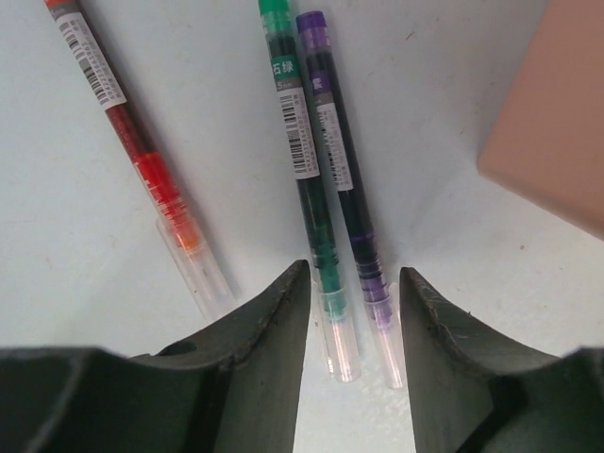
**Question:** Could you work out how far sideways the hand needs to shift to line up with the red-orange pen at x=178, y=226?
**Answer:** Left by 6.3 cm

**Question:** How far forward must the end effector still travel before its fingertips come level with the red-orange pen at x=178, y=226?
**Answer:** 1.2 cm

